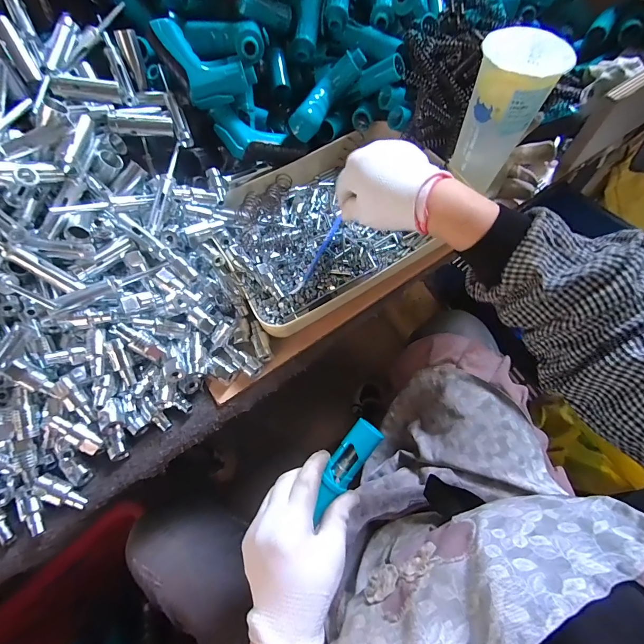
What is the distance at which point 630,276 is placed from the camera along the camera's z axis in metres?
0.26

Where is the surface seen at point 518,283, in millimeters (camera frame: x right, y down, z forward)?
(161, -32, 275)

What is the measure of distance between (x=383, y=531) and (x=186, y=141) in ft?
1.75

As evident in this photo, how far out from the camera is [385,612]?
247mm

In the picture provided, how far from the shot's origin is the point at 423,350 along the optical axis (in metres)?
0.58

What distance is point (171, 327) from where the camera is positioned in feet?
1.26

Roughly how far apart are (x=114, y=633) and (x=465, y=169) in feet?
3.17

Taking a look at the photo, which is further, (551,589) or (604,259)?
(604,259)

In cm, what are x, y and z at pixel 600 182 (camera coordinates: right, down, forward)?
(81.5, -40.7, 98.6)

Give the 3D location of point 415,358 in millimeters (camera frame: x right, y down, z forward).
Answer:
(166, 66, 602)

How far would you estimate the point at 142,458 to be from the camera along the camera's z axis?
37.0cm

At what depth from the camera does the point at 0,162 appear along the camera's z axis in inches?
13.18

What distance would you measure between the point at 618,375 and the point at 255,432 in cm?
86.5

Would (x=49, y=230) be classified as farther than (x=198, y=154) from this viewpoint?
No

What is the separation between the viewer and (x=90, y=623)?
0.63m

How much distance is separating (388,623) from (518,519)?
12.0cm

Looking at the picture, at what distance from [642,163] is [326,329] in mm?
796

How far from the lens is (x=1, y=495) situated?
1.095 feet

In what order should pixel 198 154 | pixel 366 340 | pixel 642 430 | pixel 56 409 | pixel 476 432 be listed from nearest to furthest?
pixel 642 430 → pixel 56 409 → pixel 198 154 → pixel 476 432 → pixel 366 340

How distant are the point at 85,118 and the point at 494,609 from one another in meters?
0.57

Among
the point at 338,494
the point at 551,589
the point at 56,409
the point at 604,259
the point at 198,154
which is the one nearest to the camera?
the point at 551,589

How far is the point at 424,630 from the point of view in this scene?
0.21 m

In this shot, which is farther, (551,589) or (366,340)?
(366,340)
